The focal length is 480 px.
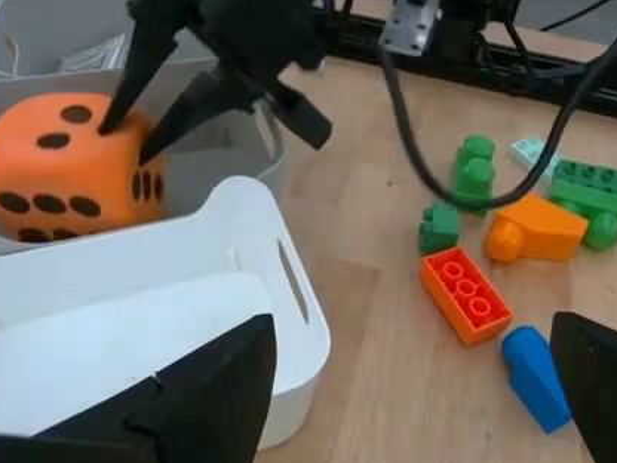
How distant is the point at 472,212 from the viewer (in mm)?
385

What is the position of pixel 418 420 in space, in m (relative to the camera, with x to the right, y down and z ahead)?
(0.064, 0.110, 0.270)

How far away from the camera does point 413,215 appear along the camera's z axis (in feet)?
1.251

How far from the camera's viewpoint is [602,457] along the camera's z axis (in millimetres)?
80

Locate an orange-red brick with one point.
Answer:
(464, 294)

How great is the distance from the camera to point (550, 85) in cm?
48.9

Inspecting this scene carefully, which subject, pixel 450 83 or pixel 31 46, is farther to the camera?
pixel 450 83

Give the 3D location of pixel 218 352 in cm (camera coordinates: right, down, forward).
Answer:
(-1.5, 2.1, 8.6)

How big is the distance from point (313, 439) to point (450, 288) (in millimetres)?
131

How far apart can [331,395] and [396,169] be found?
0.214 meters

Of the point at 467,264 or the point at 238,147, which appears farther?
the point at 238,147

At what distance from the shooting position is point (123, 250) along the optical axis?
0.289 meters

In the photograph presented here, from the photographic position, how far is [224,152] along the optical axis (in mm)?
422

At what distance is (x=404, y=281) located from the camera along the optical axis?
13.31 inches

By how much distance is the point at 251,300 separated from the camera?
316mm

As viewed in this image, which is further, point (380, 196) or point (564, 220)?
point (380, 196)

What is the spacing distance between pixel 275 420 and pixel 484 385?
0.450ft

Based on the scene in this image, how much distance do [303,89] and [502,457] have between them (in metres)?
0.382
